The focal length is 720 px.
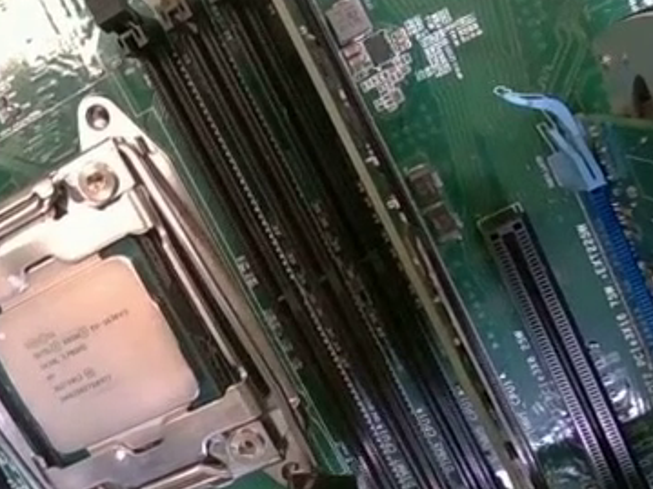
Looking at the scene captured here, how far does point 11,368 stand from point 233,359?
0.178 ft

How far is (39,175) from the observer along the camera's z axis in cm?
16.1

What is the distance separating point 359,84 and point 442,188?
0.092ft

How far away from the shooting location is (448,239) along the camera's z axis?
0.515 ft

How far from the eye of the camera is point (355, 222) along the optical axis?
15.4cm

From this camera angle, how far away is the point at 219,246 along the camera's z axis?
0.160m

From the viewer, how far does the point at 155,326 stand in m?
0.159

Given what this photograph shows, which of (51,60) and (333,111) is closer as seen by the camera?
(333,111)

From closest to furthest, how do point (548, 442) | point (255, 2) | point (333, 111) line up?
point (333, 111) < point (255, 2) < point (548, 442)

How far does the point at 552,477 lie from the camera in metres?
0.167

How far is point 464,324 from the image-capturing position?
16.1 centimetres

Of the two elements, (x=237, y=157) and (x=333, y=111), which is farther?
(x=237, y=157)

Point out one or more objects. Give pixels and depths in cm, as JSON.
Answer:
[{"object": "cpu", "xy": [95, 359], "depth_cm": 16.1}]

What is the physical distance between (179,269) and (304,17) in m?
0.060

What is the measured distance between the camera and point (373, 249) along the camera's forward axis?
0.155m

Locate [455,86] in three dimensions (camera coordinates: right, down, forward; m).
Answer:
(0.026, -0.032, 0.150)

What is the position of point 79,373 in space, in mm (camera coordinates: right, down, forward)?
(-58, 30, 163)

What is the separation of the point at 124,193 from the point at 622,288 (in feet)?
0.358
